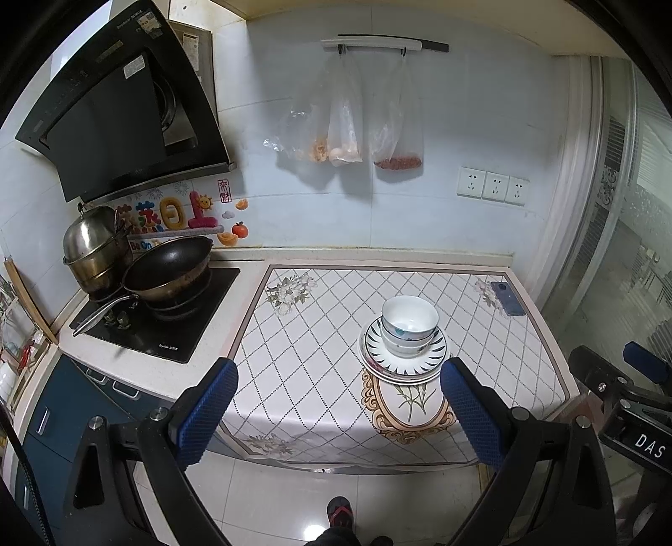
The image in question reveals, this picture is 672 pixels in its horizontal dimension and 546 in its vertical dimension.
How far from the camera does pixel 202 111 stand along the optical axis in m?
0.453

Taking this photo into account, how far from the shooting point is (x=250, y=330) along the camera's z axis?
2.050 ft

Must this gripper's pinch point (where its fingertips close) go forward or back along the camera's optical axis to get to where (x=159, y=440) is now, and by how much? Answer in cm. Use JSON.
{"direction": "back", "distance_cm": 7.6}

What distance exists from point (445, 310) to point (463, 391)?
24.41 inches

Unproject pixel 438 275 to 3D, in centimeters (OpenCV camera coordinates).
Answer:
(32.2, -3.4, 79.2)

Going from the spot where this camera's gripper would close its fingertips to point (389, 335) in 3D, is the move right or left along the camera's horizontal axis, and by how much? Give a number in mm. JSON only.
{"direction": "right", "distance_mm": 97}

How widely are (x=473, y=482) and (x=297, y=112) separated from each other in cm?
156.5

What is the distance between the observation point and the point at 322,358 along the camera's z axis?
559mm

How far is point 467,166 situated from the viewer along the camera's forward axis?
2.075 ft

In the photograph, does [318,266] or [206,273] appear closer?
[206,273]

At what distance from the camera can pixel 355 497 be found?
2.780ft

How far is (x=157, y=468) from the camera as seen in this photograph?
0.141ft

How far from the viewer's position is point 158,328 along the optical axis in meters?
0.615

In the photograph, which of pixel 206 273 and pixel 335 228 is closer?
pixel 206 273

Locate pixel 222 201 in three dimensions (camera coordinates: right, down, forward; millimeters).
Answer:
(-385, -280, 763)

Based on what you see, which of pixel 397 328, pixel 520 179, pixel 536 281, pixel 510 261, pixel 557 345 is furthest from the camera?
pixel 510 261

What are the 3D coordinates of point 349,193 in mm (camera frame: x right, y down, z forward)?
(31, -274, 731)

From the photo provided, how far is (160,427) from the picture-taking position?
6.0cm

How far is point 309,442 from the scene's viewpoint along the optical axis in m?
0.474

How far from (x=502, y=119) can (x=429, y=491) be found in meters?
1.445

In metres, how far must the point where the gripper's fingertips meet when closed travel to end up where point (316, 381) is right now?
0.415

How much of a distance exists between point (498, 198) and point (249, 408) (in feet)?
2.950

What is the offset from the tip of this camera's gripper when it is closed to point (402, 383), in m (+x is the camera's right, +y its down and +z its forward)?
(0.126, 0.156, 0.338)

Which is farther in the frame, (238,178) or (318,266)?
(318,266)

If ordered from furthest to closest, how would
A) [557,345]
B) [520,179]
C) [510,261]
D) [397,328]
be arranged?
[510,261], [520,179], [557,345], [397,328]

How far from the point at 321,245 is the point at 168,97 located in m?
0.675

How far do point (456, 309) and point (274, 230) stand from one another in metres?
0.621
